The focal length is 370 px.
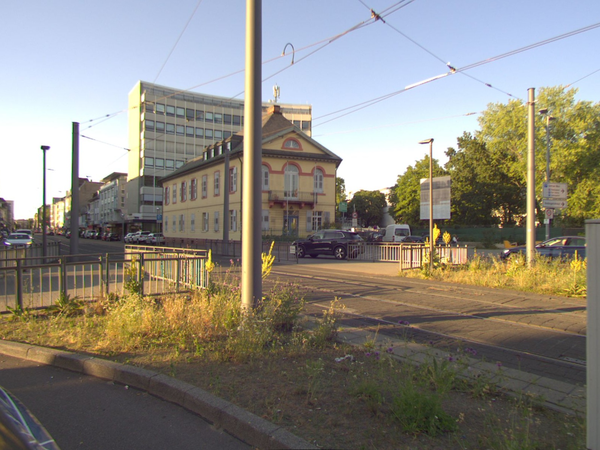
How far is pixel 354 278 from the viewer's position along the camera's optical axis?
1211 centimetres

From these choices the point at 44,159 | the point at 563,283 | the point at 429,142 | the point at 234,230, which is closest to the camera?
the point at 563,283

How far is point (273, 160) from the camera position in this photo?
36.2 meters

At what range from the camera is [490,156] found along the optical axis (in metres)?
57.2

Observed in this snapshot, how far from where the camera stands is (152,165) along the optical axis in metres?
67.5

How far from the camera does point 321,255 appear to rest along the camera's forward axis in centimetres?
2124

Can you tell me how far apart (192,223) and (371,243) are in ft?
106

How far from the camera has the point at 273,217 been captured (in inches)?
1421

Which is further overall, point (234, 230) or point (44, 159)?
point (234, 230)

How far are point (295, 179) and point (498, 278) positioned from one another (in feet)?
109

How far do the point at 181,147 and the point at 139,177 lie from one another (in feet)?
29.8

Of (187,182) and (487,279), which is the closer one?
(487,279)

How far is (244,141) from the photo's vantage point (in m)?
5.10

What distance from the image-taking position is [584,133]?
47.2 metres

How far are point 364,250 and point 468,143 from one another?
4863 centimetres

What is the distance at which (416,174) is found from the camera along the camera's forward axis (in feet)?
249

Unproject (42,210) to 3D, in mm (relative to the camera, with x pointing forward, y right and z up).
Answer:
(14757, -9928, 556)

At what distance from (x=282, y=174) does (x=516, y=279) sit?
1065 inches

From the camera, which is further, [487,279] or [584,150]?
[584,150]

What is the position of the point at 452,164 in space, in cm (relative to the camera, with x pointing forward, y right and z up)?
(5947, 2455, 953)

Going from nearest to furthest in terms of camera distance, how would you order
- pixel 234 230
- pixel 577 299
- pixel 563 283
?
pixel 577 299 → pixel 563 283 → pixel 234 230

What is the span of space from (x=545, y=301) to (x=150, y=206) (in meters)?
72.7

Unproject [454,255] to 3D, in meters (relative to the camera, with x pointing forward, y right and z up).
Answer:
(14.95, 6.25, -1.21)
